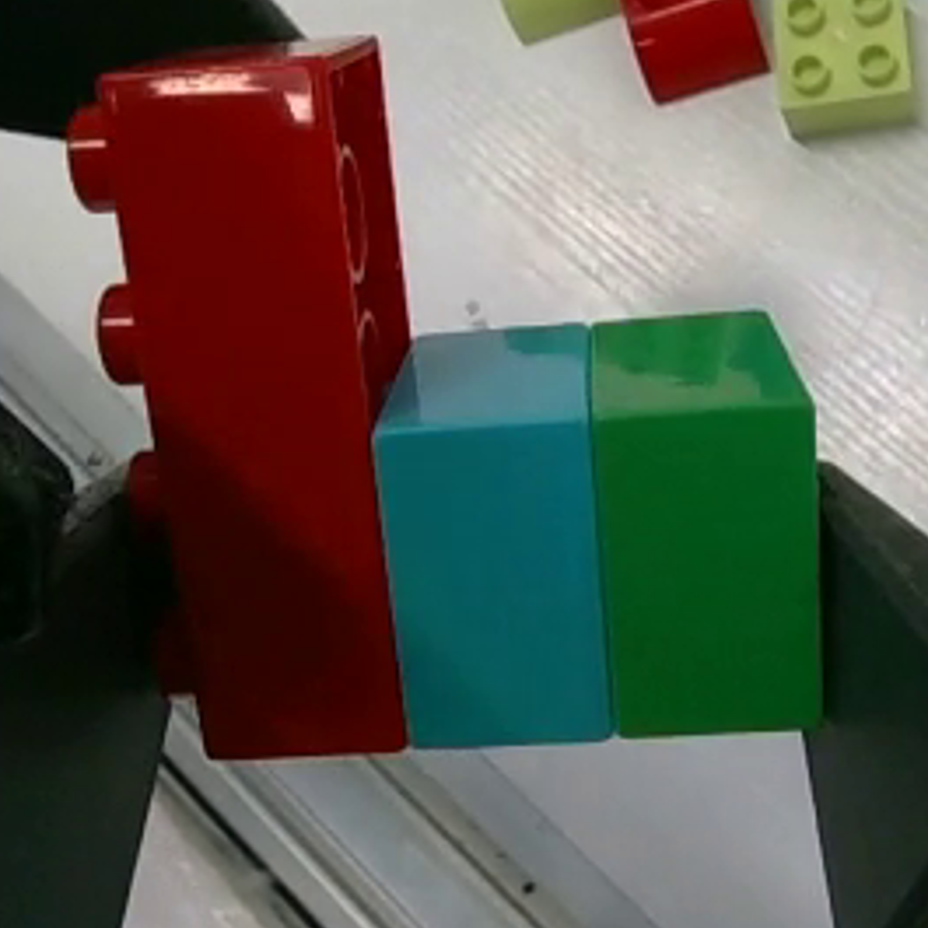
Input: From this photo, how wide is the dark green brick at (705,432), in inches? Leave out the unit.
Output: 0.7
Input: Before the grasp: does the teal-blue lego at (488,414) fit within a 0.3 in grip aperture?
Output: No.
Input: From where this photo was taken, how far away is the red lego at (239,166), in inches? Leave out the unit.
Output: 4.4
